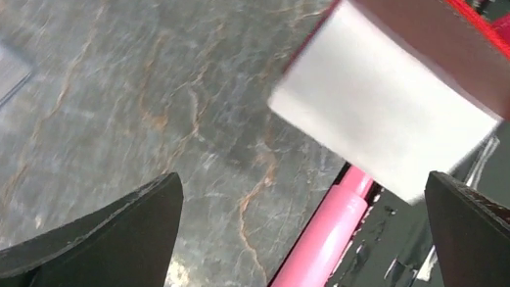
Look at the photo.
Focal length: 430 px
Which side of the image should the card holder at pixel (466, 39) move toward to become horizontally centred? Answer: Left
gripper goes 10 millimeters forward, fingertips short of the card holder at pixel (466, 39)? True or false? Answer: True
